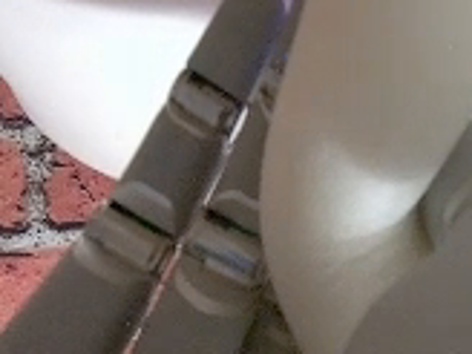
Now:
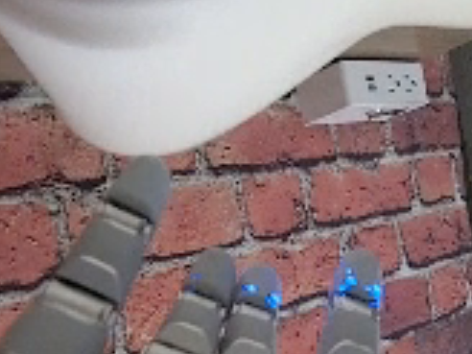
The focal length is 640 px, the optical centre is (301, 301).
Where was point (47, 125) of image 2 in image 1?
hidden
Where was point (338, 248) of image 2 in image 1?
out of view
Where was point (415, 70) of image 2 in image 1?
out of view
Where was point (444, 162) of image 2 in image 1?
out of view
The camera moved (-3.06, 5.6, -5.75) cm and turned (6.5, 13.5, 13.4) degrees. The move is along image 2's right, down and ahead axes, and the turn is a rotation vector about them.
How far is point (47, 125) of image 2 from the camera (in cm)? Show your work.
Same point in image 1: hidden, so can't triangulate
Depth by eye ~ 51.1 cm
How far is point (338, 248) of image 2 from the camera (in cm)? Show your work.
Same point in image 1: out of view, so can't triangulate
Depth by eye ~ 73.6 cm
